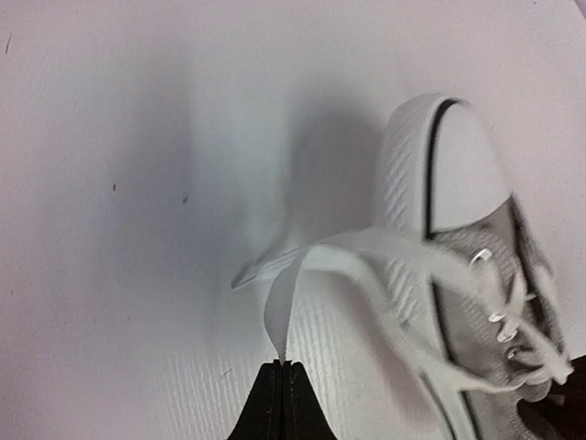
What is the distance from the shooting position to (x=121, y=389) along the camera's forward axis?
17.4cm

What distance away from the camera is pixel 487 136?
243 millimetres

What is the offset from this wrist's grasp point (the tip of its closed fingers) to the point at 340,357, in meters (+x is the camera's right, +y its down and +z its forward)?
(0.037, 0.046, 0.103)

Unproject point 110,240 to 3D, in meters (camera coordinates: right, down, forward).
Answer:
(-0.118, 0.018, 0.188)

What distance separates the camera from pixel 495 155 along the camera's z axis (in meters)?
0.242

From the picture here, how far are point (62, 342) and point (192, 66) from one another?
22.7cm

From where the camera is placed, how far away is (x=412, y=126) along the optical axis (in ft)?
0.343

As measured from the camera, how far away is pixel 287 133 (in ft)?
0.705

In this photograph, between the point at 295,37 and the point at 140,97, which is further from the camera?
the point at 295,37

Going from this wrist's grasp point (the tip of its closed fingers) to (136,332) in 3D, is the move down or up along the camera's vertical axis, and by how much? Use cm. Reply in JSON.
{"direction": "down", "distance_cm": 2.7}

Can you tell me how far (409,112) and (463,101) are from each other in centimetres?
19.2

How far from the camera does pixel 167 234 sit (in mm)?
194

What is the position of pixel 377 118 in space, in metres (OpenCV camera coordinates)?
(0.072, -0.074, 0.227)

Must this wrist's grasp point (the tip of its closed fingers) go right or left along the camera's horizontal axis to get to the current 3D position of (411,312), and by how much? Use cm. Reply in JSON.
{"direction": "right", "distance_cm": 4.3}

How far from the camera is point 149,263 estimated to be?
0.622 ft

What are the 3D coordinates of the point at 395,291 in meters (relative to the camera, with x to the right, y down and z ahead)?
(0.038, 0.027, 0.100)

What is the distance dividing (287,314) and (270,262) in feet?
0.119

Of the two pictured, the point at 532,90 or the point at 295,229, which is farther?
the point at 532,90

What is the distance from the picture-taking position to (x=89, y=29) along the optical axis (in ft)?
0.675

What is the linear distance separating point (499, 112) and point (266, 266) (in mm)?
269

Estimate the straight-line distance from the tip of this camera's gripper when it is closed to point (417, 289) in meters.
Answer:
0.052

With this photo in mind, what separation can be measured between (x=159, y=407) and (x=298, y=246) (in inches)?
5.92

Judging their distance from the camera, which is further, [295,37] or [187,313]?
[295,37]

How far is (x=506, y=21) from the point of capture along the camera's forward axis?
0.282 m

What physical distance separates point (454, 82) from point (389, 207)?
0.223 meters
